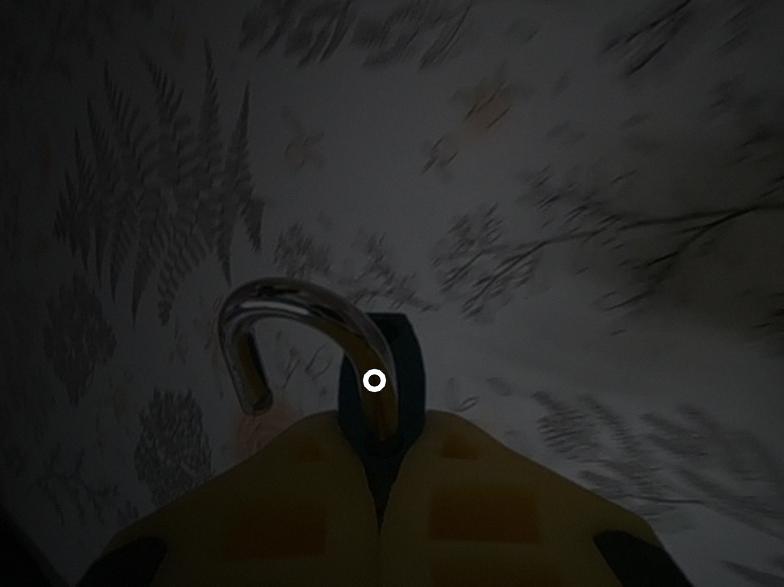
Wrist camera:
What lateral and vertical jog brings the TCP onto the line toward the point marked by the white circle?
Left by 0.0 inches, up by 0.6 inches
